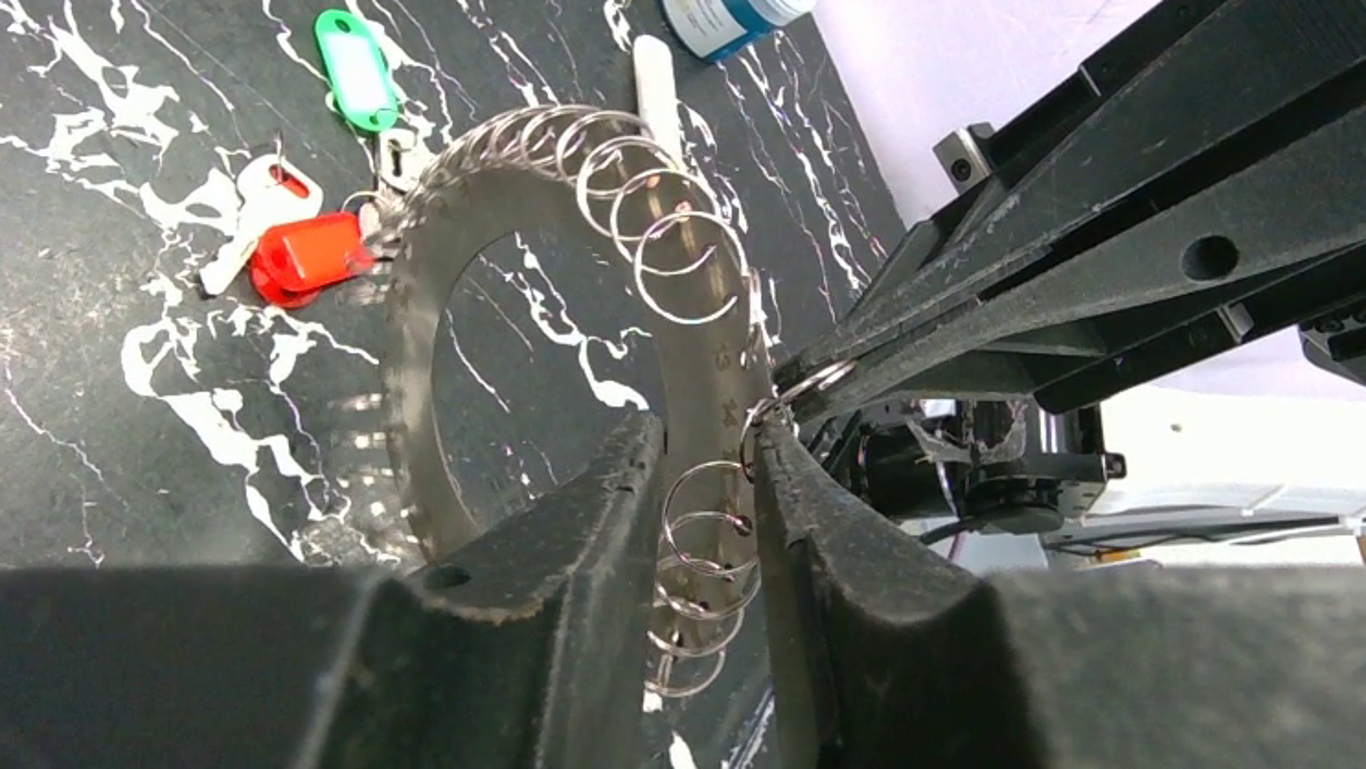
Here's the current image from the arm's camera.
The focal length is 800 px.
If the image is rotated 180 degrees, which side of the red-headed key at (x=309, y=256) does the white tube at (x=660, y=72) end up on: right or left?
Left

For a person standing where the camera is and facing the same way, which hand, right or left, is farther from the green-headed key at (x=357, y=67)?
Right

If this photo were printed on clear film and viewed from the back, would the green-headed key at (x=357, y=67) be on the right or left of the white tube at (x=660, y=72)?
Right

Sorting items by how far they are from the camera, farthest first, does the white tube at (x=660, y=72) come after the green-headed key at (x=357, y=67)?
No

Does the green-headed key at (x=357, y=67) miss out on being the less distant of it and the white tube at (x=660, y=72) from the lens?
No

